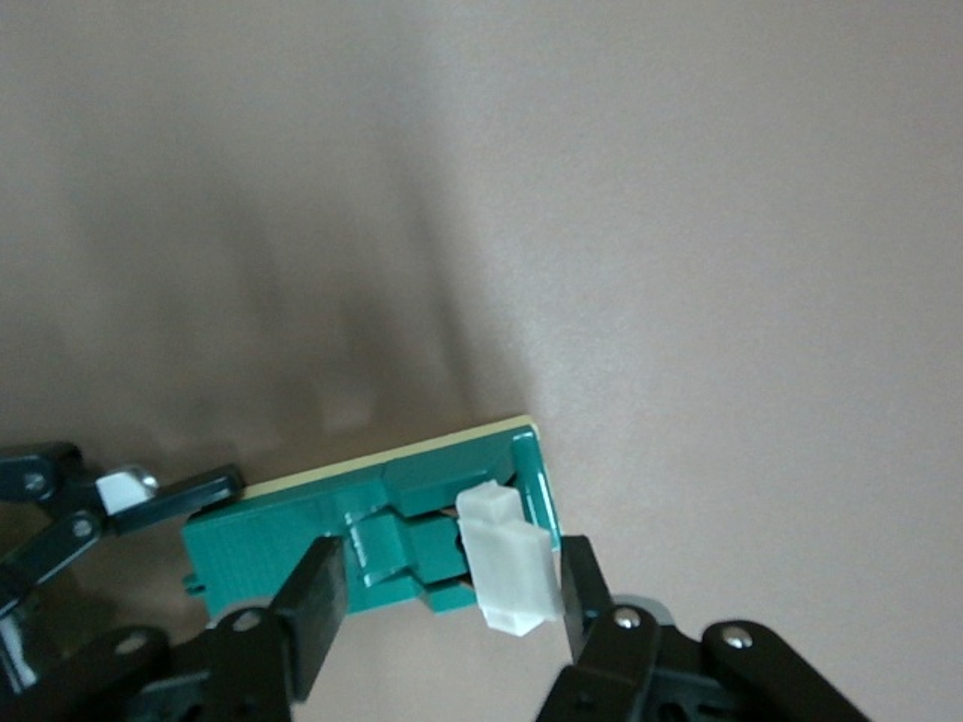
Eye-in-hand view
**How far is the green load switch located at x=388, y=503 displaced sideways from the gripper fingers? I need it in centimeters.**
2.0 cm to the left.

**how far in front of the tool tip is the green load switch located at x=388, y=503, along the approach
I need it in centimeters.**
2.5 cm.

